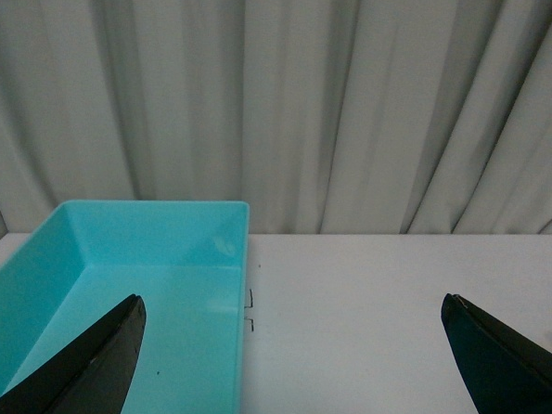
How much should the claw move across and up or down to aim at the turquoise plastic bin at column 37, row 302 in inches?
9.9 inches to the left; 8.5 inches down.
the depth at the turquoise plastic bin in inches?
16.2 inches.
